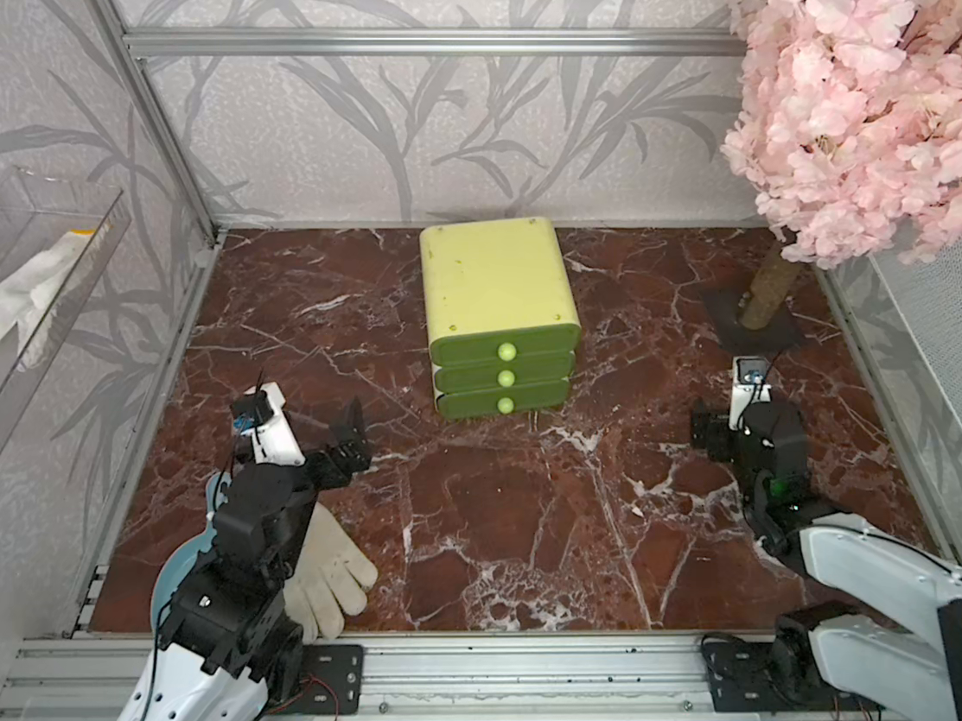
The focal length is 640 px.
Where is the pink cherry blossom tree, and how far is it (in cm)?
(894, 101), 68.0 cm
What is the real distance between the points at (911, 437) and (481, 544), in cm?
70.2
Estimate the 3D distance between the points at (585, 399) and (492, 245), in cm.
29.3
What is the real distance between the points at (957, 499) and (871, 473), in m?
0.133
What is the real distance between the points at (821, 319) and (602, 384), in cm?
41.1
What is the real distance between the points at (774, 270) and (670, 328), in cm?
19.9
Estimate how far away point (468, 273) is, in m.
0.861
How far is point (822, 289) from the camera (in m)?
1.164
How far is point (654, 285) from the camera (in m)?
1.152
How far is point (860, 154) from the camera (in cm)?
70.4
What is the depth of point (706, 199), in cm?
123.8
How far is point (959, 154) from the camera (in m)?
0.615
